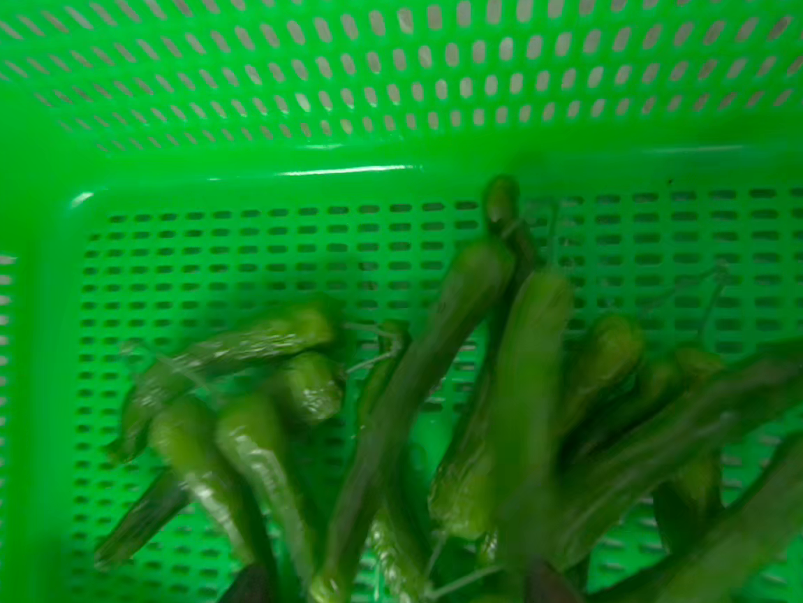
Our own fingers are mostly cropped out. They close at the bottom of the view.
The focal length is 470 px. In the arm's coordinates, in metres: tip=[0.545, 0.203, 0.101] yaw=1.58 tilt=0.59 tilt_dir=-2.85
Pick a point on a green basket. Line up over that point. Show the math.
Green basket: pixel (389, 52)
Going straight down, the gripper lands at: (428, 521)
Gap right in the image ≈ -0.007 m
Gap up in the image ≈ 0.119 m
Image right, in the arm's axes = (cos(yaw), sin(yaw)) = (cos(1.58), sin(1.58)) = (-0.009, 1.000)
Image up, in the arm's axes = (-sin(yaw), cos(yaw)) = (-1.000, -0.009)
Move = gap right × image right + gap up × image up = -0.007 × (-0.009, 1.000) + 0.119 × (-1.000, -0.009) = (-0.119, -0.008) m
New position = tip + move = (0.545, 0.203) + (-0.119, -0.008) = (0.426, 0.195) m
Length of the move = √((-0.119)² + (-0.008)²) = 0.119 m
Already lined up (within 0.02 m)? 0.119 ≥ 0.02, so no
